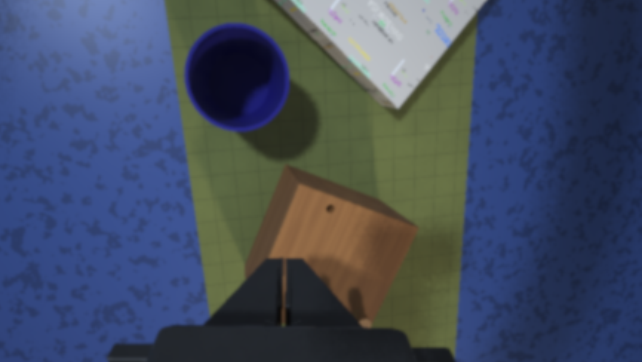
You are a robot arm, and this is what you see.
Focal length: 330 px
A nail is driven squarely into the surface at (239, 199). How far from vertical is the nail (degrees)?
About 0°.
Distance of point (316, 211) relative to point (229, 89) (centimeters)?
About 11 cm.
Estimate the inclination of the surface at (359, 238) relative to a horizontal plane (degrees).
About 0°.
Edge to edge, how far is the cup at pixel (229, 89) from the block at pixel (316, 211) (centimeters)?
About 4 cm.
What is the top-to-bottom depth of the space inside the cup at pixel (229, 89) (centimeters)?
About 6 cm.
